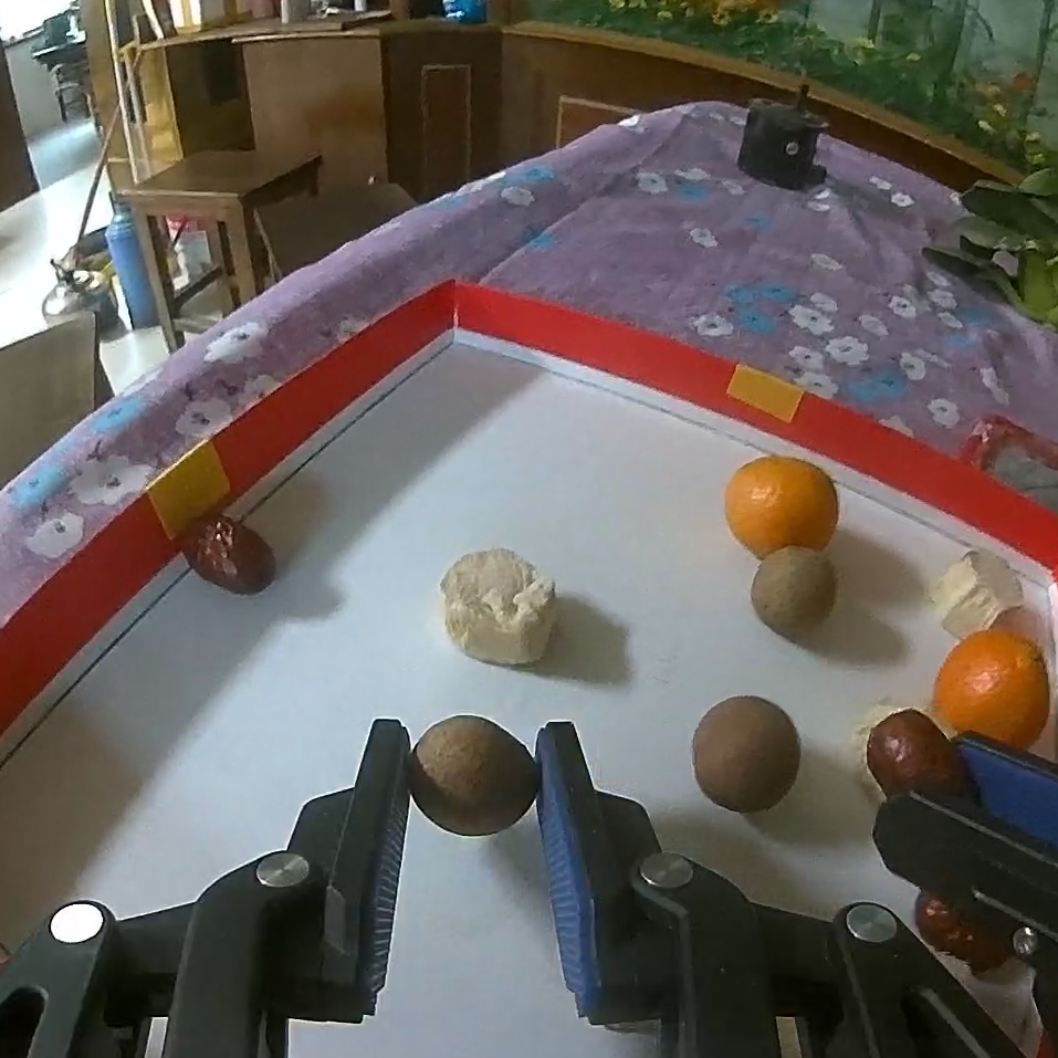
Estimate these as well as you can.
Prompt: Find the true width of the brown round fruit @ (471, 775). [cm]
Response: 2.2 centimeters

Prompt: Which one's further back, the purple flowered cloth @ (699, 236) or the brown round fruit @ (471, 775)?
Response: the purple flowered cloth

